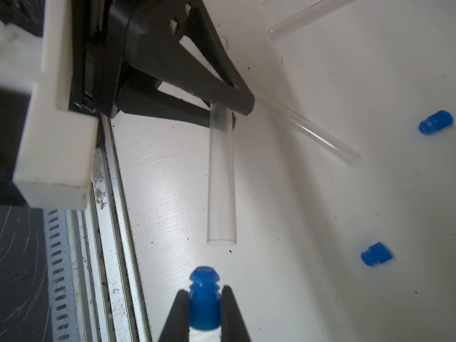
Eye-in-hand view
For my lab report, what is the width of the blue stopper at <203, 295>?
0.013 m

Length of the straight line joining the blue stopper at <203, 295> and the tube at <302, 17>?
0.341 m

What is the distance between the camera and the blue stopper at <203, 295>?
0.086 m

